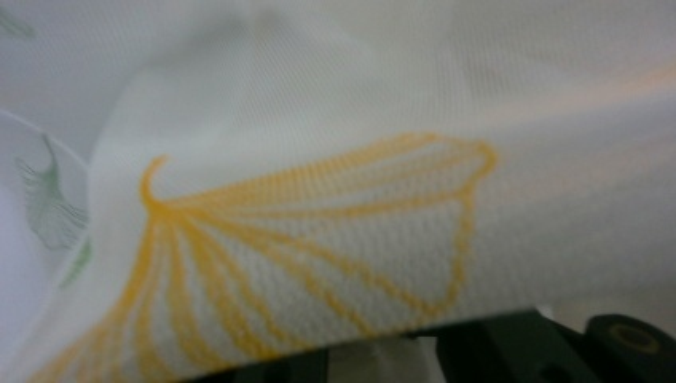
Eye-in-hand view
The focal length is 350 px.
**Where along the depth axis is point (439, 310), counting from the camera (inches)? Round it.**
~3 inches

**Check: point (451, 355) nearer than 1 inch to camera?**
no

